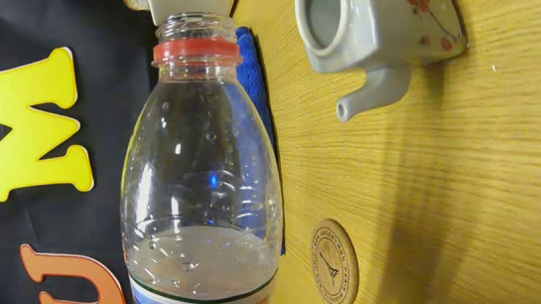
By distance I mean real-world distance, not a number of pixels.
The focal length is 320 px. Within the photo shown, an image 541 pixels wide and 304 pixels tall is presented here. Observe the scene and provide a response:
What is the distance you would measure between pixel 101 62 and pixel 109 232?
42.8 centimetres

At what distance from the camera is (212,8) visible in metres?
0.48

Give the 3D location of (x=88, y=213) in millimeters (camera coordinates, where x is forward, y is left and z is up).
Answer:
(594, 391, -146)

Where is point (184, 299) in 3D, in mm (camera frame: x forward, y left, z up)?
(85, 25, -51)

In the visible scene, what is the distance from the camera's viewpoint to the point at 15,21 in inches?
20.35

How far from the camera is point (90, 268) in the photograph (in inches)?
23.81

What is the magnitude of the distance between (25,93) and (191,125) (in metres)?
0.68

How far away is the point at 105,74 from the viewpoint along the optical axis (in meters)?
0.59

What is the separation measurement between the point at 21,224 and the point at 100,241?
213mm

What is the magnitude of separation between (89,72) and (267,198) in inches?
25.33

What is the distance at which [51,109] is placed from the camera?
1.819 ft

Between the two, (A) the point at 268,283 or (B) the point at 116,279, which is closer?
(A) the point at 268,283

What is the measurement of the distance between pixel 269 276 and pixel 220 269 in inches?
0.78

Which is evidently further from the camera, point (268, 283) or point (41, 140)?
point (41, 140)

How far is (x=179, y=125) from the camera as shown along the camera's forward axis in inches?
3.57

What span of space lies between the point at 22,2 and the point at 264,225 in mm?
838

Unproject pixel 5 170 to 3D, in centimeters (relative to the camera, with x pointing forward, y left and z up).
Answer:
(52.1, 57.9, -2.9)

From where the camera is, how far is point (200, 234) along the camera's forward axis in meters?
0.09

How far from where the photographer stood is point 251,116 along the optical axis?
0.10 m

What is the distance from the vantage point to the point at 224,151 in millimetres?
92

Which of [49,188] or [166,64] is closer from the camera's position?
[166,64]
